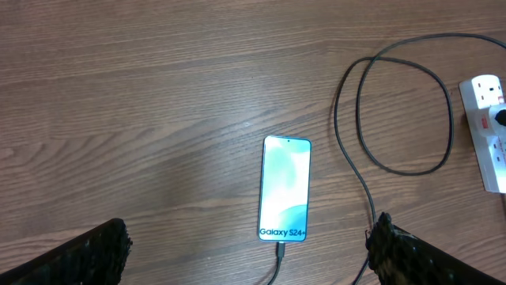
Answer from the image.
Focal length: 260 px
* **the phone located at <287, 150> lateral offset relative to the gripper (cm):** right by 5.2
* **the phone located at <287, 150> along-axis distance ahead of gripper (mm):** 282
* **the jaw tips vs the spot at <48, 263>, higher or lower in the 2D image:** higher
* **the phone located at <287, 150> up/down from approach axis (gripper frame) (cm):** down by 11.4
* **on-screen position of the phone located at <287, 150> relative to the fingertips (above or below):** above
